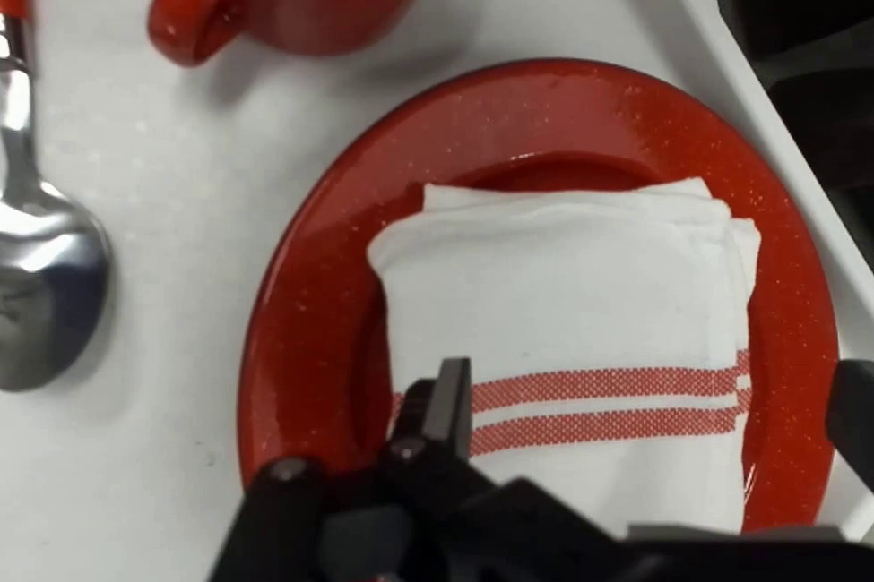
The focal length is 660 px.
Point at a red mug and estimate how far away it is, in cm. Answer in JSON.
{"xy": [309, 17], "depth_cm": 19.8}
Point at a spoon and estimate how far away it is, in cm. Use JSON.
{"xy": [30, 261], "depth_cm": 18.6}
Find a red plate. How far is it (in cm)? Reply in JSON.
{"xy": [544, 124], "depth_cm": 25.3}
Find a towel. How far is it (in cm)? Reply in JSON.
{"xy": [580, 288], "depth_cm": 22.4}
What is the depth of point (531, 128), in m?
0.251
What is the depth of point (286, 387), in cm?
21.4
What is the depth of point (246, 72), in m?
0.223
